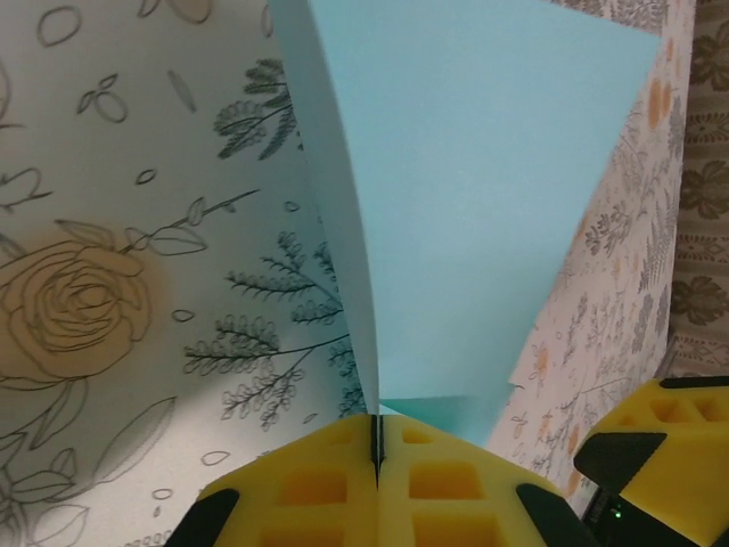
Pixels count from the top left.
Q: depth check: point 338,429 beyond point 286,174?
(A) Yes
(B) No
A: (B)
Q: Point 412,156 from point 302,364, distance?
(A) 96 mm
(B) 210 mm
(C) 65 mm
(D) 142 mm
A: (C)
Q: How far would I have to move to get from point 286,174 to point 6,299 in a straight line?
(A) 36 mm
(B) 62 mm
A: (B)
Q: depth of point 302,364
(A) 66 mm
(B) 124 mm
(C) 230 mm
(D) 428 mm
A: (B)
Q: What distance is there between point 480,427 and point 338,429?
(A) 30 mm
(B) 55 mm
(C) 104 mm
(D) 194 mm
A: (B)
